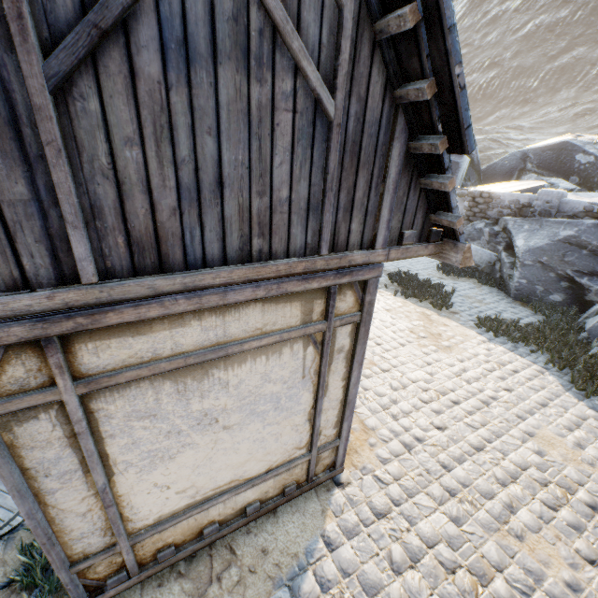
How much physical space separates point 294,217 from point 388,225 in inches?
36.9

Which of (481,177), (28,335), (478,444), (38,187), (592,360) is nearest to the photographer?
(38,187)

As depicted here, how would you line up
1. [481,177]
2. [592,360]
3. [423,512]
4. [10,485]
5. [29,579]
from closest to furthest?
1. [10,485]
2. [29,579]
3. [423,512]
4. [592,360]
5. [481,177]

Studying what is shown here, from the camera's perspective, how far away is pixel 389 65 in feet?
6.70

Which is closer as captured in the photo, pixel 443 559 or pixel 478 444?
pixel 443 559

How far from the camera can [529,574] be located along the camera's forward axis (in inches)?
125

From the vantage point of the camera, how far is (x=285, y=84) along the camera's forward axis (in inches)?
71.2

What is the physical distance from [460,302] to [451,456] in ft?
19.8

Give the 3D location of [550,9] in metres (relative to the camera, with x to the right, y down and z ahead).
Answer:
(55.79, -64.08, 66.25)

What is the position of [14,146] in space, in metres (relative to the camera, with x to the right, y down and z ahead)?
(-1.30, -0.70, 1.36)

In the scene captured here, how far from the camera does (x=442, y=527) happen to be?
11.6ft

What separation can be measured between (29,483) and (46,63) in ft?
8.17

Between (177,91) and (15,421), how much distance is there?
2.15 m

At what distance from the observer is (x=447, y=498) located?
3.85m

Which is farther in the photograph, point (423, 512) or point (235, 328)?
point (423, 512)

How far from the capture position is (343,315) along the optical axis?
2.87 meters

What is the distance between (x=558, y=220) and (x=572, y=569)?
9834 millimetres

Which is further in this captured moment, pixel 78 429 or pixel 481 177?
pixel 481 177

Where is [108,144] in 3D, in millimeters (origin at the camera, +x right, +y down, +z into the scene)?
(-967, -786, 1521)

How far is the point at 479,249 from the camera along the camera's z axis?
456 inches

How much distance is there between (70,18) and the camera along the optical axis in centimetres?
129

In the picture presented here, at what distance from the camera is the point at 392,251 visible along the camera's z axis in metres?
2.81

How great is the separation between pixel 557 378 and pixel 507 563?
4.42 metres
